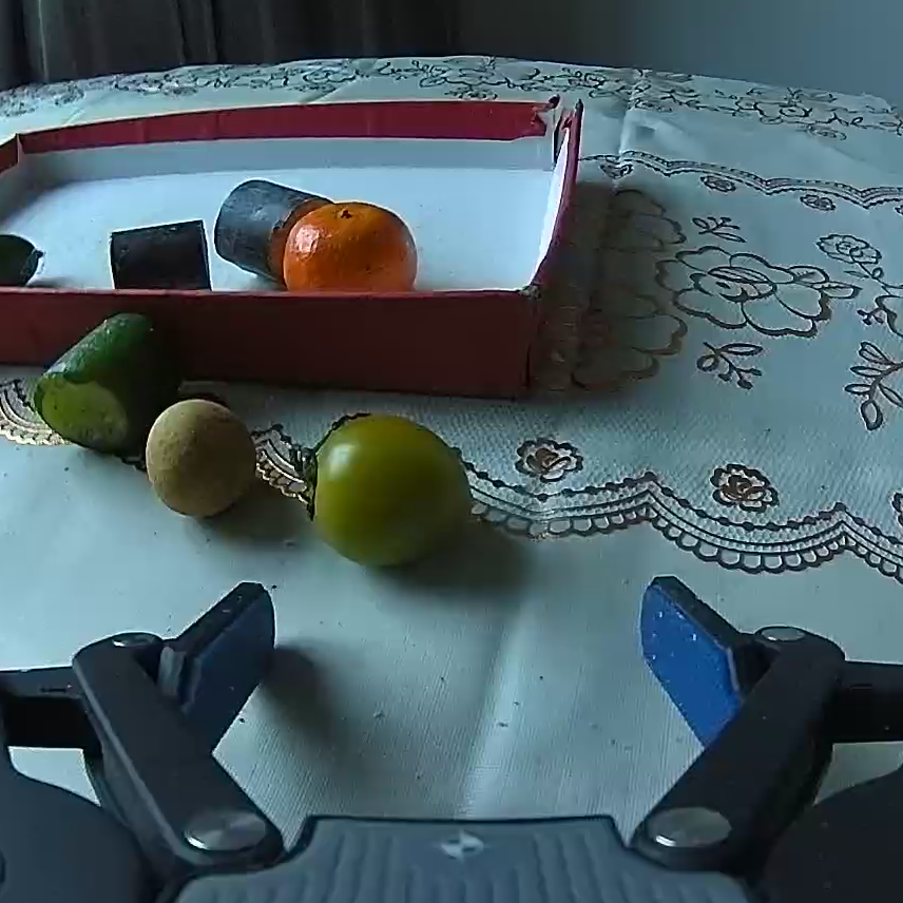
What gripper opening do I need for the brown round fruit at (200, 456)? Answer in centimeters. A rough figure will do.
3

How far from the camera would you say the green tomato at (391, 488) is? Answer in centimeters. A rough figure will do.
16

